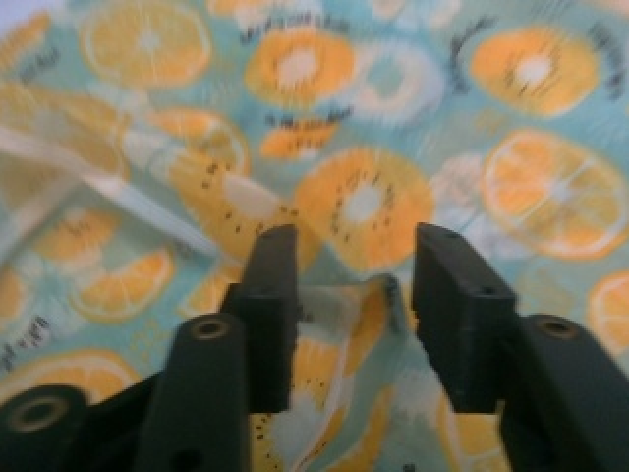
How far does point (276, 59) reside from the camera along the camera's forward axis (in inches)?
7.01

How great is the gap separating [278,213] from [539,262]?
8.5 centimetres

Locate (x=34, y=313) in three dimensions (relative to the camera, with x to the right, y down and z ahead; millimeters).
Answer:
(-87, 24, 132)

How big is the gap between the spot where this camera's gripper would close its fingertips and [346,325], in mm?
23

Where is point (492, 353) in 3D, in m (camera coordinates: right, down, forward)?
(0.031, 0.020, 0.073)

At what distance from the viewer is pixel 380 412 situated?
0.115 meters

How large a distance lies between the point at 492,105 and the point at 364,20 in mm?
69

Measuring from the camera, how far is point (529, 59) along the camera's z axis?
0.170 metres

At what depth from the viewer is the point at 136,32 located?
0.601 feet

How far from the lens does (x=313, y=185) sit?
149mm

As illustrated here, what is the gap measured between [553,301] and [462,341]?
0.069 m

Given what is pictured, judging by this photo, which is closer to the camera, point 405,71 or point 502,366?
point 502,366

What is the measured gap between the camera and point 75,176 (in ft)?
0.489

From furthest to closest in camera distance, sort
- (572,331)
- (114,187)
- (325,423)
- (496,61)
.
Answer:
(496,61)
(114,187)
(325,423)
(572,331)

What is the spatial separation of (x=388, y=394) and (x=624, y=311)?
74 millimetres

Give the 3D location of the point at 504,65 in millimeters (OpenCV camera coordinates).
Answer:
(76, -68, 170)

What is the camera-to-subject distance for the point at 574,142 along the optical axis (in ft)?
0.501

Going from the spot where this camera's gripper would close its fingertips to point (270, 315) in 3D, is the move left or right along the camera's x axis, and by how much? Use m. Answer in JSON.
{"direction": "left", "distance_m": 0.017}

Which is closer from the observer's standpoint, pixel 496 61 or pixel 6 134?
pixel 6 134

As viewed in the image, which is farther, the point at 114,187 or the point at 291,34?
the point at 291,34

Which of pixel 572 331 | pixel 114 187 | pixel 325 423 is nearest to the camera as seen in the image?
pixel 572 331

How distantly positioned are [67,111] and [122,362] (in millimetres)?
101

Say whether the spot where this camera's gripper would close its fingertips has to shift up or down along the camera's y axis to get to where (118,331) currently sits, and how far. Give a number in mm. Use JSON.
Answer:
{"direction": "down", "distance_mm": 20}

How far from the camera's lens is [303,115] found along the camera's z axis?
16.5cm

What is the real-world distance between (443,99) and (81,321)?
0.149 m

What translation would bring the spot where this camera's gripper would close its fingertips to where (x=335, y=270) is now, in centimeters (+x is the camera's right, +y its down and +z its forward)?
(-0.3, 0.2, 2.2)

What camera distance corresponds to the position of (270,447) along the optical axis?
114mm
